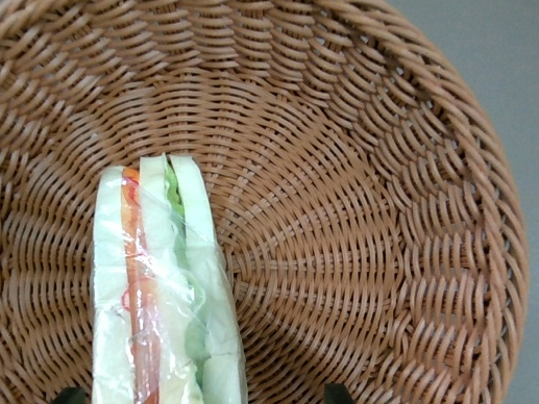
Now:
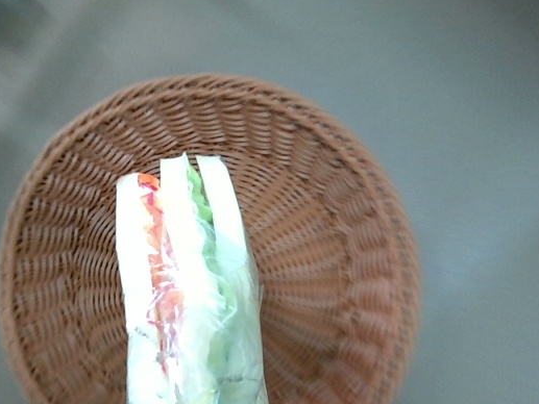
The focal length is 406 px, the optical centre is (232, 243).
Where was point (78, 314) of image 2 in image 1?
[8, 310]
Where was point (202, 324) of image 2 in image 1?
moved
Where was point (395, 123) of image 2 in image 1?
[471, 61]
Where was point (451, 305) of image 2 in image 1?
[529, 314]
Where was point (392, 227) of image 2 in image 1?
[489, 199]
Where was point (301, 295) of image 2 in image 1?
[333, 293]
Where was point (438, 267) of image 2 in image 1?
hidden
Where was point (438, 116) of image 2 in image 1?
[529, 54]
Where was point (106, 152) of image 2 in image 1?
[58, 65]
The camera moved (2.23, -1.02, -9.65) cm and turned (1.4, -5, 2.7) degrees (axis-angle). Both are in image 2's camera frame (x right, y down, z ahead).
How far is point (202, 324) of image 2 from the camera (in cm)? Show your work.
In image 1: it moved, so can't triangulate
Depth by eye ≈ 11.4 cm
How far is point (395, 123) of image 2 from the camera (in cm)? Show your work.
In image 1: (471, 61)
Lens distortion: small
Without the rotation = (471, 61) rotated by (-1.4, 5, -2.7) degrees = (509, 51)
Parallax in x = 509 - 395 = 114 px
Pixels from centre = 509 - 232 = 277 px
Depth = (focal length * move right - pixels from centre * move ahead) / parallax = (406 * 2.23 - 277 * (-9.65)) / 114 = (905.38 - (-2673.05)) / 114 = 3578.43 / 114 = 31.4 cm
